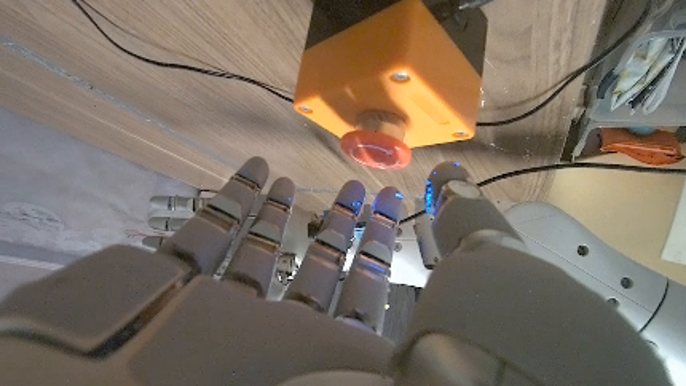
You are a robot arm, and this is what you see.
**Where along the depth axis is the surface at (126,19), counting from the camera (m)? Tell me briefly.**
Looks like 0.267 meters.

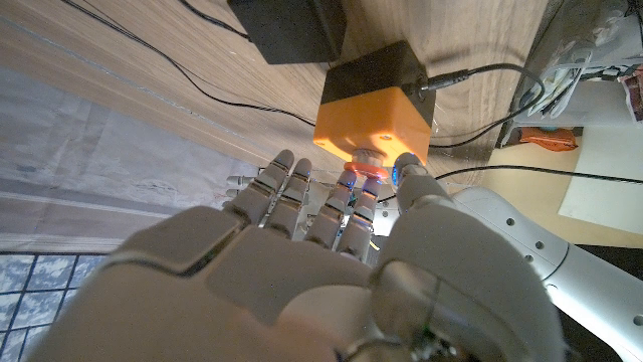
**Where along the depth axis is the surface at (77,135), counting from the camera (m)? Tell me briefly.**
Looks like 0.478 meters.

